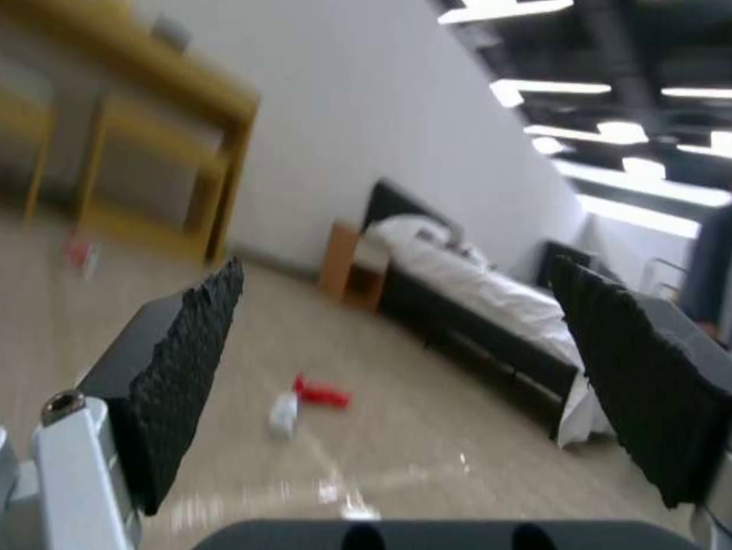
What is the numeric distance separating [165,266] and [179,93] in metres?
0.780

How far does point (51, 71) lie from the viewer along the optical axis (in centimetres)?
187.5

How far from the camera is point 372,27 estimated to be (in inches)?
116.04

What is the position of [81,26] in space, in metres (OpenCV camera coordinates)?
(-1.304, -0.852, 1.736)

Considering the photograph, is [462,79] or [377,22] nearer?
[377,22]

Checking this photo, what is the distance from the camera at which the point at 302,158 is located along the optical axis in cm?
281.5

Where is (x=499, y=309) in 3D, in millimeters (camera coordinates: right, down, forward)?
(821, 160, 2332)

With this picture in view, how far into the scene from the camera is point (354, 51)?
2.900 m

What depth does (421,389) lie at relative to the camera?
181.8 cm

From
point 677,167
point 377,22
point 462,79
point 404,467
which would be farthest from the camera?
point 677,167

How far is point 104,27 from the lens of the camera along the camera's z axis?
1.668 m

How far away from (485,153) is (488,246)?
867mm

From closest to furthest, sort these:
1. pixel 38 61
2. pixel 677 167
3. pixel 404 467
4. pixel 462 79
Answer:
1. pixel 404 467
2. pixel 38 61
3. pixel 462 79
4. pixel 677 167

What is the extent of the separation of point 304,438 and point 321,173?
7.027 ft

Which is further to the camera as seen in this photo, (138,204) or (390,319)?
(390,319)

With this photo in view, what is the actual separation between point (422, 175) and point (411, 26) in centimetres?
98.7

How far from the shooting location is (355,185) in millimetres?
3162

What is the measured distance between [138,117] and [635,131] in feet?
23.832

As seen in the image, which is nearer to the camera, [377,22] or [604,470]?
[604,470]

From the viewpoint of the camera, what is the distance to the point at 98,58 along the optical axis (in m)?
1.915

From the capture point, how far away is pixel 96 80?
198.8 cm

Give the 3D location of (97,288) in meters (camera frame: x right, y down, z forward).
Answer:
(-0.901, 0.034, 1.272)

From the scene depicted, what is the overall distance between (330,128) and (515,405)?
1.963m
